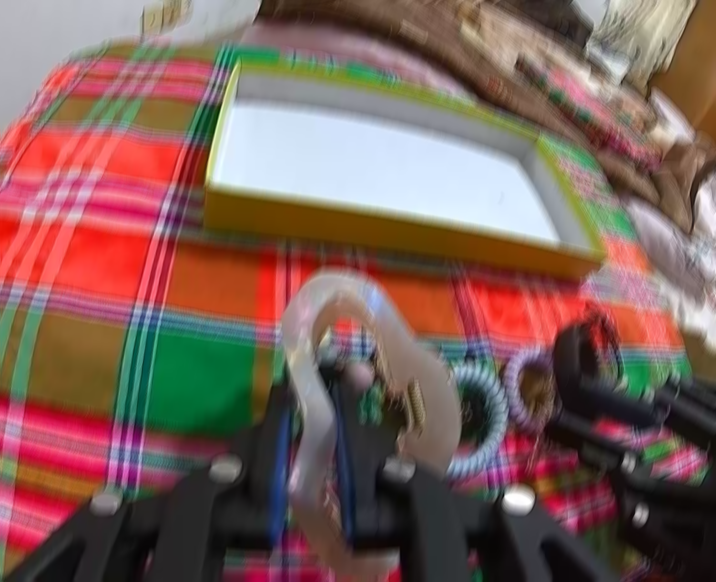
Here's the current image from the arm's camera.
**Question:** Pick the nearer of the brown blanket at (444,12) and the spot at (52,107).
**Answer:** the spot at (52,107)

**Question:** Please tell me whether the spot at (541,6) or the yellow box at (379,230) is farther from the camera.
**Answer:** the spot at (541,6)

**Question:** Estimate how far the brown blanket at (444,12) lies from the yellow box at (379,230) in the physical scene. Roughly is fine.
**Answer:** 665 mm

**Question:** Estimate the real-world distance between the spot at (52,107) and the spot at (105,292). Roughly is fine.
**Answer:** 189 mm

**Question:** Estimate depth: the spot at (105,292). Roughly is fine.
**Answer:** 151 mm

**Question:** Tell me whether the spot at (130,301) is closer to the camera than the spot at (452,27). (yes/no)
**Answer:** yes

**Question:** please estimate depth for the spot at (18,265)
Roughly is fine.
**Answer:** 138 mm

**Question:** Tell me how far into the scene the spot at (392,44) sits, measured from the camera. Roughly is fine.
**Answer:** 448 mm

